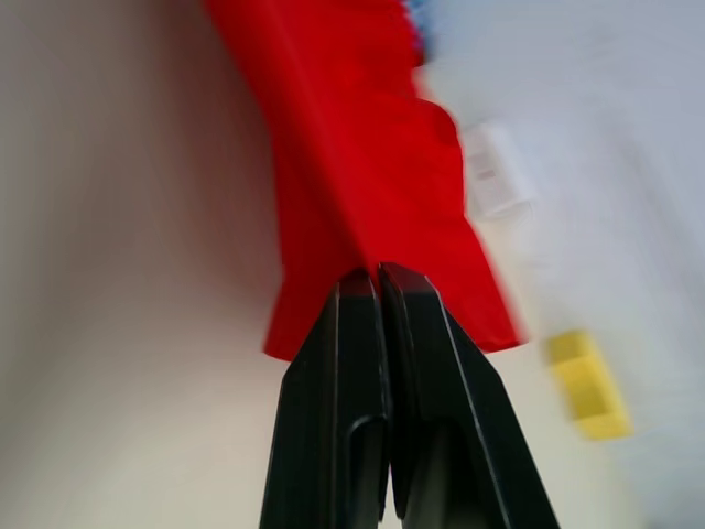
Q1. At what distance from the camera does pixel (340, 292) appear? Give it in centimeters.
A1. The camera is 7.7 cm from pixel (340, 292).

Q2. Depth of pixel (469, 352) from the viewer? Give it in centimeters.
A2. Somewhere near 6.7 cm.

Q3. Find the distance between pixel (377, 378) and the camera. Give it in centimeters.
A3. 6.1 cm.

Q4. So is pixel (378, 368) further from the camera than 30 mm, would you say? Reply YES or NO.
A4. YES

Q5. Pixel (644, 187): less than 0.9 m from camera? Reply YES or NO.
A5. YES

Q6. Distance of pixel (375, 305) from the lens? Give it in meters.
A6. About 0.073 m.

